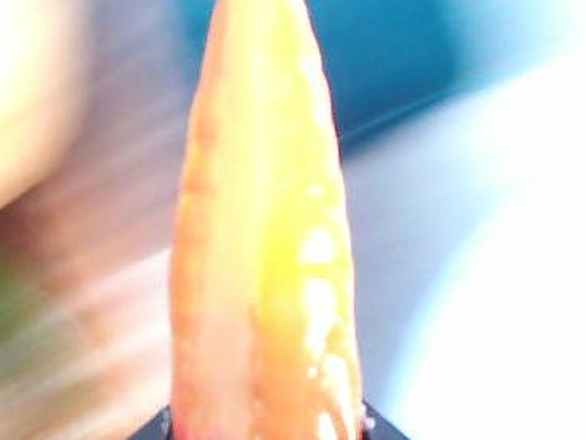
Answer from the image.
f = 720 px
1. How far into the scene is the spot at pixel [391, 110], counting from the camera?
38.2 centimetres
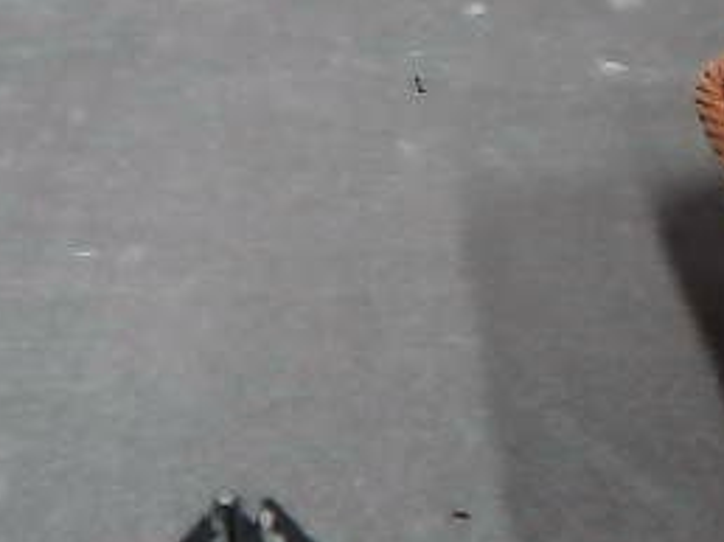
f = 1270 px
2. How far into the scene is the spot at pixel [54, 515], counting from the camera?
29.9 centimetres
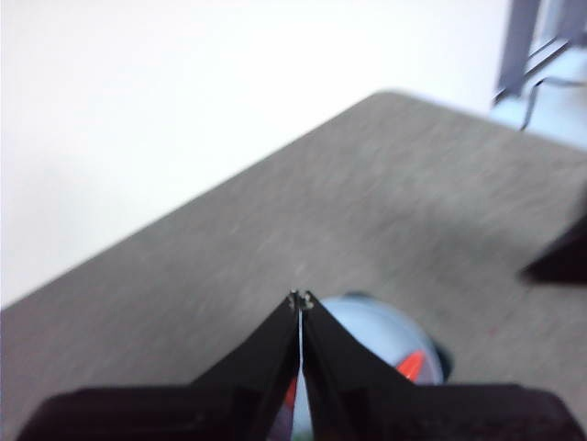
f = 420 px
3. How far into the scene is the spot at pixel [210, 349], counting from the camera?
54.8 centimetres
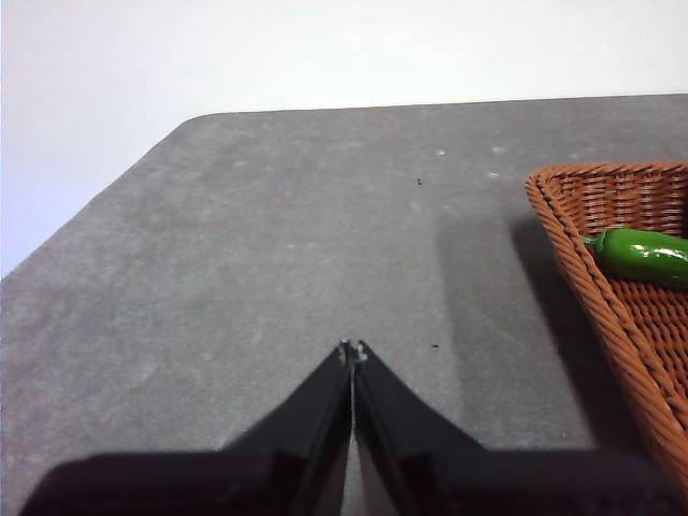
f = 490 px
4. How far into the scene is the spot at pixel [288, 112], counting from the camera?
74.2 centimetres
